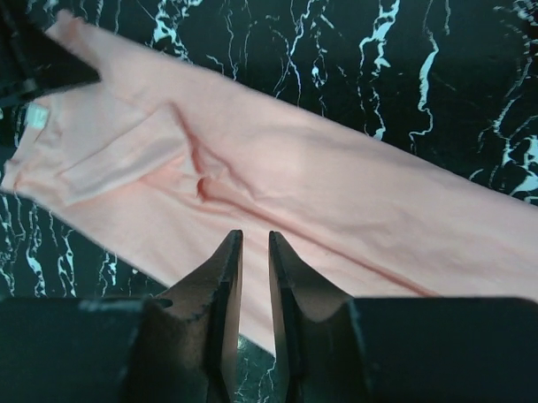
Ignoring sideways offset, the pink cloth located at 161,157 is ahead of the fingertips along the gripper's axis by 0.178m.
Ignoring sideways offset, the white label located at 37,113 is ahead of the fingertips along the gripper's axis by 0.263m.
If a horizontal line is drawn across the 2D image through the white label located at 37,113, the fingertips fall below it.
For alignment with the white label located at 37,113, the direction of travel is left.
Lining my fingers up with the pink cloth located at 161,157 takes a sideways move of 0.097m left.
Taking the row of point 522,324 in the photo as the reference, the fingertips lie above it.
